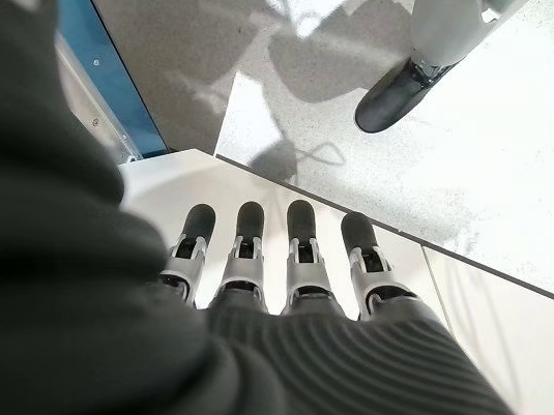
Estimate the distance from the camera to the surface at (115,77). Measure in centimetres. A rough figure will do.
35 cm
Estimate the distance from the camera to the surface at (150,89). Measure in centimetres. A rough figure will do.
64 cm
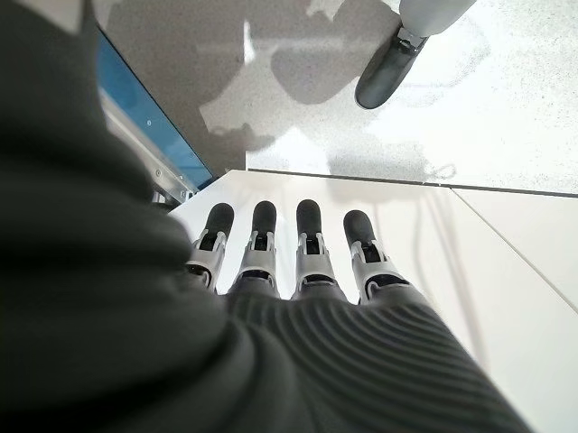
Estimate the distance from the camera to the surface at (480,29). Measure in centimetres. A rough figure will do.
46 cm
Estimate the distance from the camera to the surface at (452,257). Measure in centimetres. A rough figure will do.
31 cm
